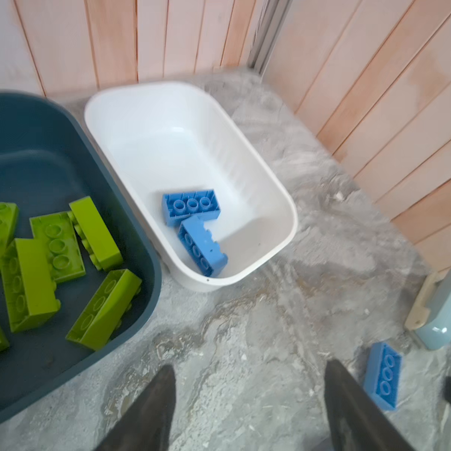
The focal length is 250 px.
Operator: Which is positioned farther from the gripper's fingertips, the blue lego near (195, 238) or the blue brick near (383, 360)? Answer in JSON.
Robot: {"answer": "blue brick"}
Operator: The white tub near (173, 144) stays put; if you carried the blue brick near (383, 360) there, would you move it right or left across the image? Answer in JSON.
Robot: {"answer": "left"}
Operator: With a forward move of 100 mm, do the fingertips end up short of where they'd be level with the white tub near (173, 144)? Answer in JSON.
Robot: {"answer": true}
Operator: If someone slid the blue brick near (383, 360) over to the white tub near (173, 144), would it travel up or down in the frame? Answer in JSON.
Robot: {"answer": "up"}
